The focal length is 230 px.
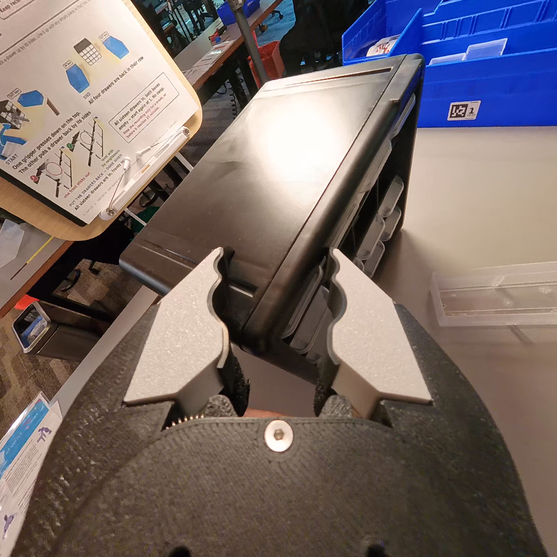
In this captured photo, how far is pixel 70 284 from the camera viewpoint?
2.266m

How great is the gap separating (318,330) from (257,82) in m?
2.981

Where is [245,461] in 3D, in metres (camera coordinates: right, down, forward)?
(-0.007, 0.036, 0.047)

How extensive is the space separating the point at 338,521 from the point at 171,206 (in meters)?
0.217

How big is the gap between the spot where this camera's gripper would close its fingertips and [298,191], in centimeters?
4.4

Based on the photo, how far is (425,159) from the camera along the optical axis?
0.405 meters

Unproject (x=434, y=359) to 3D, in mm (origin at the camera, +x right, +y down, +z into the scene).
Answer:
(47, 25, 71)

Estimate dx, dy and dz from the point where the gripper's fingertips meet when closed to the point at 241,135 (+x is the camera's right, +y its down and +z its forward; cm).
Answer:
(-3.5, -11.8, 6.6)

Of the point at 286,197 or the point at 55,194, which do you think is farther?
the point at 55,194

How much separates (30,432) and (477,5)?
109.7 cm

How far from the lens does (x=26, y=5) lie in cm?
27.9

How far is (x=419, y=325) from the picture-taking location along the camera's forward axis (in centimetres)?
8.3

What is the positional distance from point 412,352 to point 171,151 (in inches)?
18.84

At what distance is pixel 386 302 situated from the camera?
3.65 inches

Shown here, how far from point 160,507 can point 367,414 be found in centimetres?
5.2

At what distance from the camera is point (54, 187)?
329 mm

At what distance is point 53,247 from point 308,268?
162.6 centimetres

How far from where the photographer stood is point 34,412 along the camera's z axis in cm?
43.8

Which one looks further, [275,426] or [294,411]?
[294,411]

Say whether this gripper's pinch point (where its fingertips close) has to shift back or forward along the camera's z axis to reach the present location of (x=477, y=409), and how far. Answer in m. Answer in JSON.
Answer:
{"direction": "back", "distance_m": 0.093}

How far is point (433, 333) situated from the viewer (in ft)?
0.914

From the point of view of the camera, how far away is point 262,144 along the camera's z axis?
199 millimetres

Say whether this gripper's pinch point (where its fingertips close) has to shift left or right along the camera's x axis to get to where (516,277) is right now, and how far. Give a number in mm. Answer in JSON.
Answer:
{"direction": "right", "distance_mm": 280}

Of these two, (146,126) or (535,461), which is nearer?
(535,461)

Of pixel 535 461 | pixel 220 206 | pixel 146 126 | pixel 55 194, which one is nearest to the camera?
pixel 220 206

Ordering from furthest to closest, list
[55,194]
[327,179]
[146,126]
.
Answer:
[146,126]
[55,194]
[327,179]

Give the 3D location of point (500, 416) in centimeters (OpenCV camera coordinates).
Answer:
(21.5, 13.3, 22.6)
